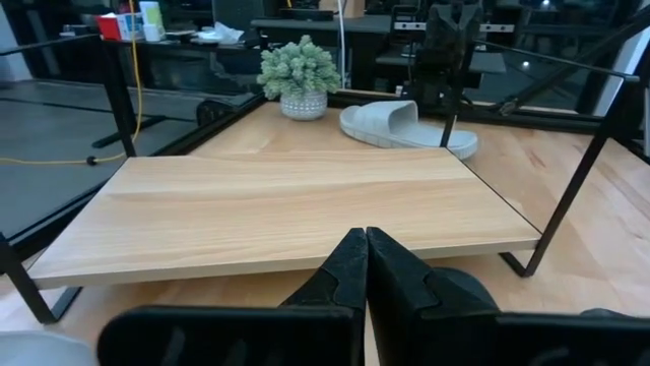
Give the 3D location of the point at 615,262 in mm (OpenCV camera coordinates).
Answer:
(286, 76, 323)

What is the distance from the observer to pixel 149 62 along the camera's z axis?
331.1 cm

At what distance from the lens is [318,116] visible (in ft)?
2.171

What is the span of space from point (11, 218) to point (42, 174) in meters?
0.487

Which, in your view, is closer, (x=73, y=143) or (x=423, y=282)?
(x=423, y=282)

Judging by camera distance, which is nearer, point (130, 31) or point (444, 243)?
point (444, 243)

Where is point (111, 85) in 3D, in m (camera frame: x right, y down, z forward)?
(-0.239, -0.110, 0.359)

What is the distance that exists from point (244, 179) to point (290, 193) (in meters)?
0.061

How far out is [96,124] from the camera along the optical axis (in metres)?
2.801

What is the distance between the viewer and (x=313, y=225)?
0.293m

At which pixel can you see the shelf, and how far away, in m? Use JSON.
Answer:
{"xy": [284, 207], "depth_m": 0.317}

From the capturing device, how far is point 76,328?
24.3 cm

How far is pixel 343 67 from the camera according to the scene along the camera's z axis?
1.036m

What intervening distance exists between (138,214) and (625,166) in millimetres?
696

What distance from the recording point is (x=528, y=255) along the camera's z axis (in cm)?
32.3

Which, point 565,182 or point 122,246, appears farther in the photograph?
point 565,182

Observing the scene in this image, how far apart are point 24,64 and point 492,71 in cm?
445.0

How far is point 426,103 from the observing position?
0.682 meters
